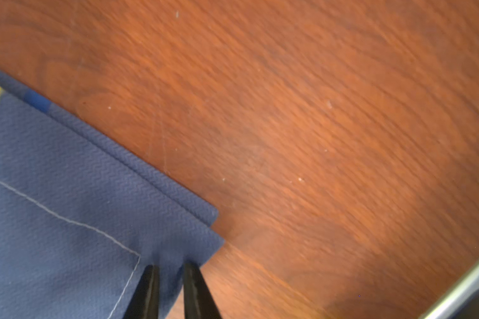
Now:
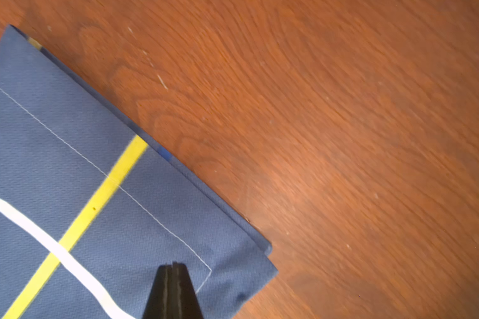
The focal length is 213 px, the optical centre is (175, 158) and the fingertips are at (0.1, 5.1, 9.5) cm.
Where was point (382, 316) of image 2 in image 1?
[343, 254]
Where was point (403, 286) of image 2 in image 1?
[364, 214]
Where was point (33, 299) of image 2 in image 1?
out of view
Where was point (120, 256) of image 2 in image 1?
[4, 269]
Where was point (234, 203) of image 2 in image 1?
[147, 153]
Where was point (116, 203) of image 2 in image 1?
out of view
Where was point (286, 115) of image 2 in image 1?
[198, 2]
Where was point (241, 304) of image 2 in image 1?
[182, 284]
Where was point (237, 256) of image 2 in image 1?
[171, 235]
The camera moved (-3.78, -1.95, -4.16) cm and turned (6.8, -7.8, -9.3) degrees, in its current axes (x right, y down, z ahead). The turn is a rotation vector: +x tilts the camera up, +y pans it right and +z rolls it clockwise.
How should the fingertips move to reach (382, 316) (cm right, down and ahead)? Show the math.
Same point in image 1: (343, 254)
Lens distortion: small, but non-square pixels can throw off triangulation
Estimated depth ≈ 12.9 cm
Right of the camera ≈ 12.6 cm
Down from the camera ≈ 9.0 cm
From the fingertips = (right, down, depth) - fingertips = (12.6, 9.0, 12.9) - (0.1, 5.1, 9.5) = (12.5, 3.9, 3.4) cm
Between the fingers? no
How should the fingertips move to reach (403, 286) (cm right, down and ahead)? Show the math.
Same point in image 1: (364, 214)
Lens distortion: small
Corrected for the turn = (364, 214) rotated by (-6.8, 7.8, 9.3) degrees = (419, 292)
Shift in x = 419 - 403 = 16 px
Pixels from centre = 419 - 175 = 244 px
Depth = (focal length × move right - pixels from centre × move ahead) / shift = (213 × (-3.78) - 244 × (-4.16)) / 16 = (-805.14 - (-1015.04)) / 16 = 209.9 / 16 = 13.1 cm
Right of the camera ≈ 14.1 cm
Down from the camera ≈ 7.4 cm
From the fingertips = (right, down, depth) - fingertips = (14.1, 7.4, 13.1) - (0.1, 5.1, 9.5) = (14.0, 2.3, 3.6) cm
Between the fingers? no
